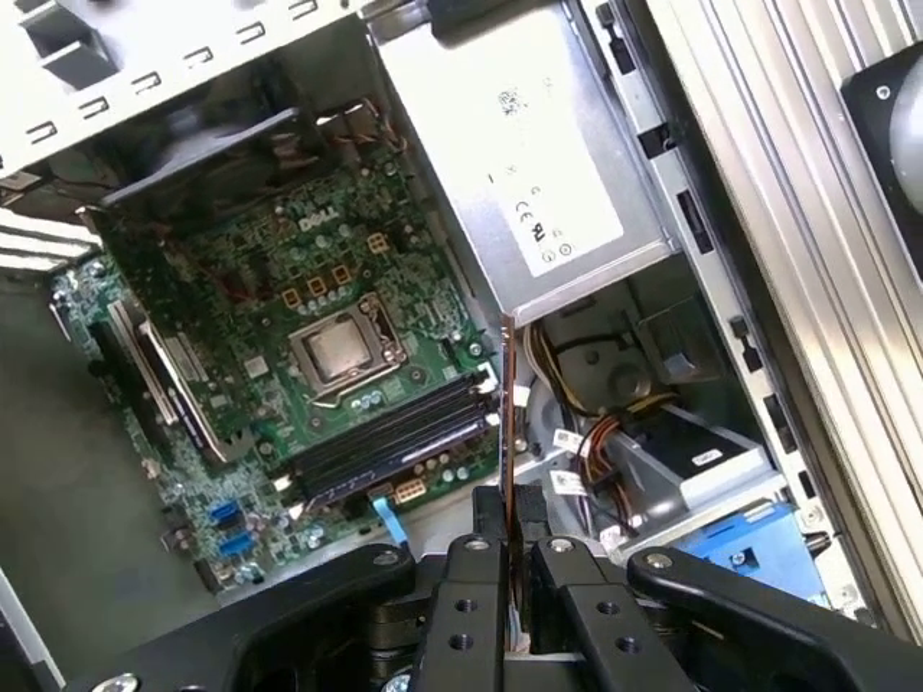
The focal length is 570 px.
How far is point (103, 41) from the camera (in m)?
0.368
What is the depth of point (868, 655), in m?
0.079
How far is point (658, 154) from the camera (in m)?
0.228
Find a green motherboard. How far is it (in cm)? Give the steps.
Position in the image: (306, 316)
Edge pixels: (126, 426), (453, 278)
Apparent span = sqrt((453 - 126)**2 + (426 - 278)**2) = 359 px
Real span ~ 24.4 cm
Depth = focal length * real span / apparent span = 570 * 24.4 / 359 = 38.7 cm
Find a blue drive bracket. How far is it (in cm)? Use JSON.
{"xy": [760, 547], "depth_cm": 24.1}
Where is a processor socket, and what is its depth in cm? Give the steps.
Position in the image: (348, 349)
Edge pixels: (302, 371), (391, 326)
Apparent span = sqrt((391 - 302)**2 + (371 - 326)**2) = 100 px
Real span ~ 6.7 cm
Depth = focal length * real span / apparent span = 570 * 6.7 / 100 = 38.2 cm
